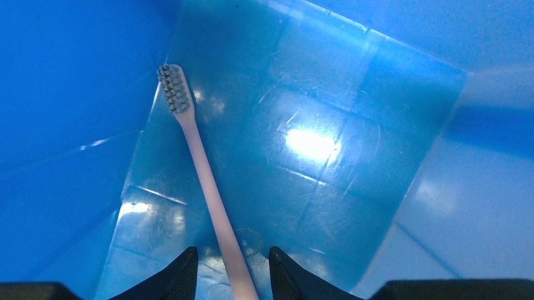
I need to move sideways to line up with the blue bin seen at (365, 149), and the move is 6 cm right.
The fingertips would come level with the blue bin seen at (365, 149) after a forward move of 3 cm.
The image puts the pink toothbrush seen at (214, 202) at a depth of 14 cm.
